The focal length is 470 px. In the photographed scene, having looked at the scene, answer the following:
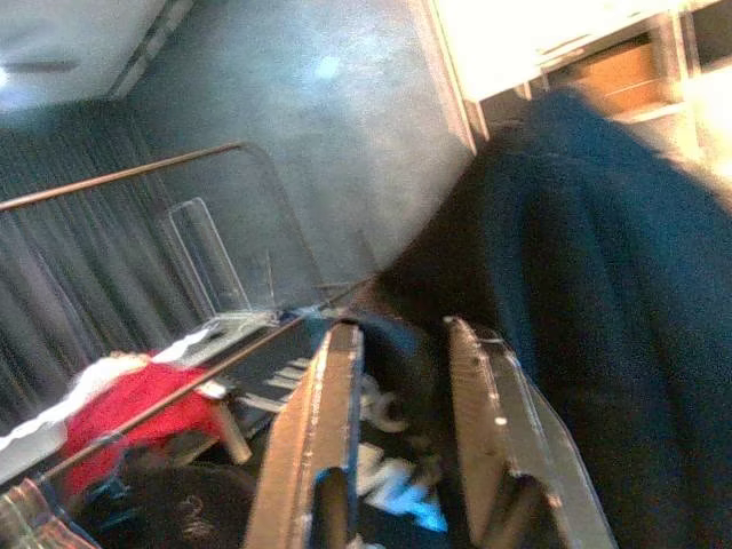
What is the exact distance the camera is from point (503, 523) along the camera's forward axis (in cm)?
6.9

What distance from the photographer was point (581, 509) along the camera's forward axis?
62mm

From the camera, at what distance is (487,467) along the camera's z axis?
0.075 m

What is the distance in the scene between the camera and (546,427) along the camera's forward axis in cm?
7.3

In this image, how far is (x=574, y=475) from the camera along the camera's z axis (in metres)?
0.067

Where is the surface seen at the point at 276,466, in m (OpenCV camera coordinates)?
(-0.014, 0.030, 0.071)

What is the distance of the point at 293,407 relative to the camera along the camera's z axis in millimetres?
80

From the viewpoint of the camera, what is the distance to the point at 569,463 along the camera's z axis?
2.69 inches

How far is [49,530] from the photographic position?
78.6 centimetres

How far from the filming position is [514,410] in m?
0.076

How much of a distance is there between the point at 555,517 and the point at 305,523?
34 millimetres

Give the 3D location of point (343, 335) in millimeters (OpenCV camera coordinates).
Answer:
(-5, 13, 95)

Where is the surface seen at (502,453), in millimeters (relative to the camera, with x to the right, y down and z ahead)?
(20, 27, 70)
